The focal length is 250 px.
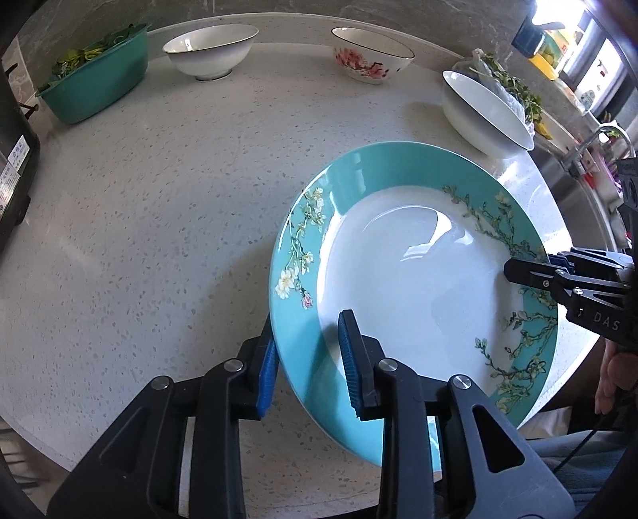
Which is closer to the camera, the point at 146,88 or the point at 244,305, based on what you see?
the point at 244,305

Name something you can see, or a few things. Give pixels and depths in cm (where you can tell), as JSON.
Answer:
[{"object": "red-flowered bowl", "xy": [371, 54], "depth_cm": 24.9}, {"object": "large white bowl", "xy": [485, 112], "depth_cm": 29.5}, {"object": "small white bowl", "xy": [209, 50]}, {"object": "speckled counter", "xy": [160, 200], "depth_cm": 17.9}]

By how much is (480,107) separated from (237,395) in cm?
49.6

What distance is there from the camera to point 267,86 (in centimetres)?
26.6

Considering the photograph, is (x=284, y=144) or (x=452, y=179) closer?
(x=452, y=179)

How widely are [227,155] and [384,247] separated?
6.39 inches

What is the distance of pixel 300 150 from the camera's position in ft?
0.718

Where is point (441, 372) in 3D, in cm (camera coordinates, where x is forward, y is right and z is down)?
(13.4, 8.6, 7.6)

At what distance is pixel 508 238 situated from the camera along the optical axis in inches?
6.22

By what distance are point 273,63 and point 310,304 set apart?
1.270 feet

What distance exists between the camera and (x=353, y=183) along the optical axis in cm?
15.2

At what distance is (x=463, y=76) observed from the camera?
27.7 cm

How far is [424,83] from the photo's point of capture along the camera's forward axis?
0.366 meters

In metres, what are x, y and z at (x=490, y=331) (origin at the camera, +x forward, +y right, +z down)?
(0.148, 0.140, 0.058)

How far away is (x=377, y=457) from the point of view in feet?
0.246

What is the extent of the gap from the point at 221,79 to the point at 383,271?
0.338m

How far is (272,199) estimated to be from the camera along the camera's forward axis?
19.2 centimetres

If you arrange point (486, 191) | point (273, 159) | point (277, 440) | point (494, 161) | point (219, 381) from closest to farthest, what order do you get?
point (219, 381)
point (277, 440)
point (486, 191)
point (273, 159)
point (494, 161)
